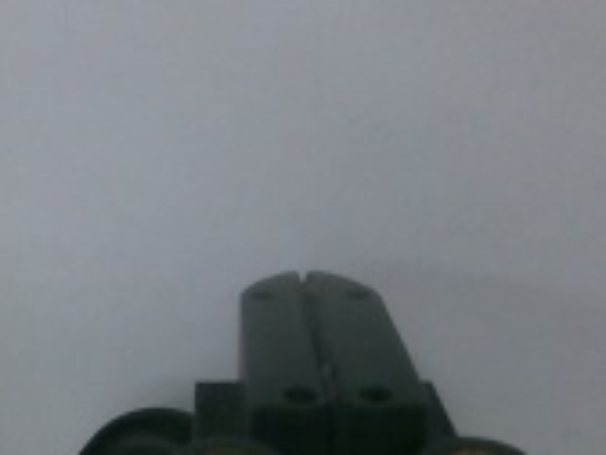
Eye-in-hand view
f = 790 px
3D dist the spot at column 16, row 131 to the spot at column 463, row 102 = 70 mm.
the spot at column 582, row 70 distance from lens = 119 mm.
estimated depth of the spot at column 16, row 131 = 125 mm.
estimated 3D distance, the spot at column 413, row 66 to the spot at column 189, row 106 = 35 mm.
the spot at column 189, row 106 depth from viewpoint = 123 mm.
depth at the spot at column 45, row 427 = 111 mm.
